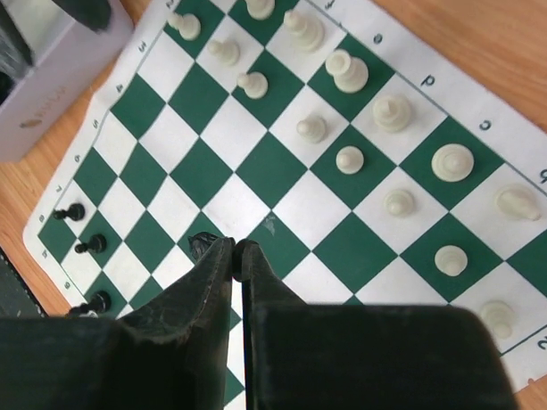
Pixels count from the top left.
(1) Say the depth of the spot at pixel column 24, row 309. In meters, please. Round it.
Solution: About 0.37 meters.
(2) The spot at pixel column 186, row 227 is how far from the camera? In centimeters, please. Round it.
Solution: Its depth is about 28 centimeters.
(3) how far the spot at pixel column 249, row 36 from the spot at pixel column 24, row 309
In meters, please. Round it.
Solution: ~0.34 meters
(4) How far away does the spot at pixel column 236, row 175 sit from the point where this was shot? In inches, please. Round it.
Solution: Depth: 10 inches.
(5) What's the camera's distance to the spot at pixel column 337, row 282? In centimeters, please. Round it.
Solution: Roughly 24 centimeters.
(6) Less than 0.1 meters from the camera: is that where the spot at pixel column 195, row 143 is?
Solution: no
